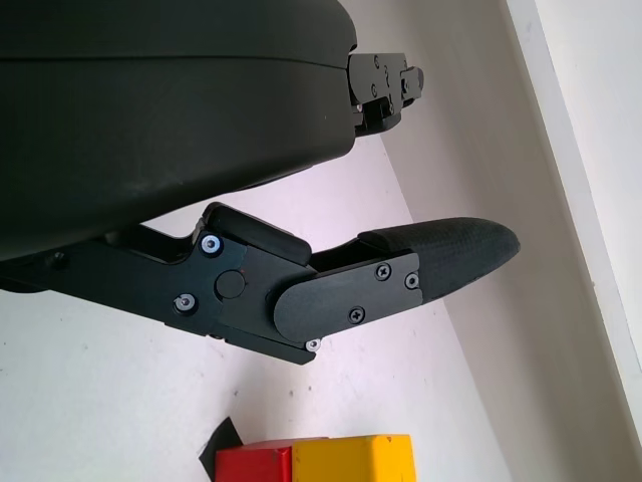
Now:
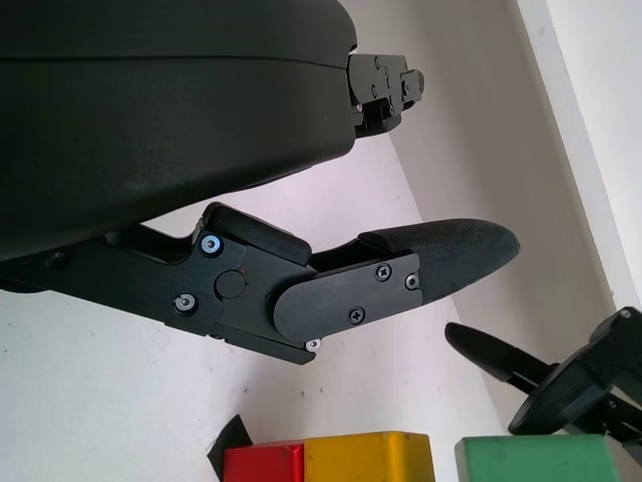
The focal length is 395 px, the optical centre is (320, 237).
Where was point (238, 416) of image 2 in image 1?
[228, 418]
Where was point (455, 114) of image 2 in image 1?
[444, 110]
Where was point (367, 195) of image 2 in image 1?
[356, 192]
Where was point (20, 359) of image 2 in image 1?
[14, 377]
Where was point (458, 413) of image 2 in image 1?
[445, 403]
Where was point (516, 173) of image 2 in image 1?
[503, 168]
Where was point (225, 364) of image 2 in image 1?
[215, 368]
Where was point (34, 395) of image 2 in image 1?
[29, 410]
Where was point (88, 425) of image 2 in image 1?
[83, 436]
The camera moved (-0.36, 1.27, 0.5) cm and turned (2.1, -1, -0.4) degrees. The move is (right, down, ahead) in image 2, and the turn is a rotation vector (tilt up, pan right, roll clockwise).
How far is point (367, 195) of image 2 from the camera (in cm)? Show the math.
Match in image 1: (356, 192)
Lens distortion: small
With the camera's turn undone = (356, 192) rotated by (-2.1, 1, 0.4) degrees = (363, 207)
Disparity in y = 207 − 195 = 12 px
Pixels from centre = 207 − 237 = -30 px
Depth = (focal length × move down − pixels from centre × move ahead) ÷ disparity = (395 × 1.27 − (-30) × 0.5) ÷ 12 = (501.65 − (-15)) ÷ 12 = 516.65 ÷ 12 = 43.1 cm
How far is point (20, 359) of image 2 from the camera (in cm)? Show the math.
Match in image 1: (14, 377)
Lens distortion: small
With the camera's turn undone = (14, 377) rotated by (-2.1, 1, 0.4) degrees = (20, 389)
Disparity in y = 389 − 359 = 30 px
Pixels from centre = 389 − 237 = 152 px
Depth = (focal length × move down − pixels from centre × move ahead) ÷ disparity = (395 × 1.27 − 152 × 0.5) ÷ 30 = (501.65 − 76) ÷ 30 = 425.65 ÷ 30 = 14.2 cm
